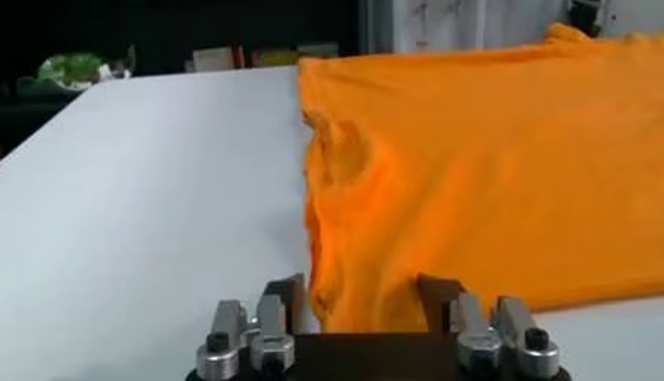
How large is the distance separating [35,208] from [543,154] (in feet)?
1.172

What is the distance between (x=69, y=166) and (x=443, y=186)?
0.289 meters

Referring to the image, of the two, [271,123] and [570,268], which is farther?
[271,123]

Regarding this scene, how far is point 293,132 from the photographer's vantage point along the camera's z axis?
0.412 metres

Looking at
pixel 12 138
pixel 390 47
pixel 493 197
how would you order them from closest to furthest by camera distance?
pixel 493 197, pixel 390 47, pixel 12 138

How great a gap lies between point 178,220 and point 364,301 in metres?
0.133

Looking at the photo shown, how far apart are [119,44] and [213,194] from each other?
1.663m

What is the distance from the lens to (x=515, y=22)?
72.24 inches

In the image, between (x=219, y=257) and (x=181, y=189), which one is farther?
(x=181, y=189)

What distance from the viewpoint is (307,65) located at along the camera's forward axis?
0.559 metres

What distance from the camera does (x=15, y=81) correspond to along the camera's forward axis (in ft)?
5.423

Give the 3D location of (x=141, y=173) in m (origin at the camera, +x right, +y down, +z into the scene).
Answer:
(-0.144, -0.013, 0.364)

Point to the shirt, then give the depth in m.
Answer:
(554, 163), 0.338 m

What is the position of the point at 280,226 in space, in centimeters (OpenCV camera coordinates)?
(-3.1, 2.1, 29.1)

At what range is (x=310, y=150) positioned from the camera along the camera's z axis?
1.188 feet

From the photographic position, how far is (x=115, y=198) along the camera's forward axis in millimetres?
333

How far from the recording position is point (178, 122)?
0.451 metres

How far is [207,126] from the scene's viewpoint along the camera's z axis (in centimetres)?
43.9
